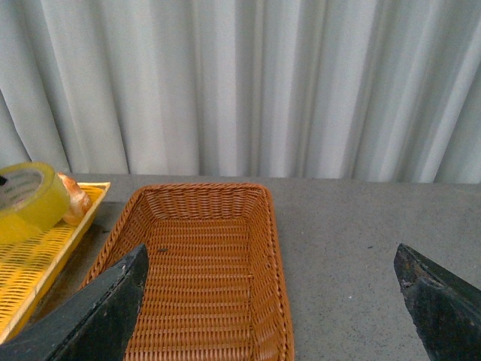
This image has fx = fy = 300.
**How far must the arm move sideways so the gripper is aligned with the basket at 204,263? Tell me briefly.**
Best guess: 2.6 inches to the left.

**How far must the arm move sideways so the gripper is aligned with the tape at 30,198? Tell me briefly.**
Best guess: 11.2 inches to the left.

**I need the approach-axis distance from the fingertips to the tape at 30,198. Tell me briefly.**
About 9.9 inches, forward only.

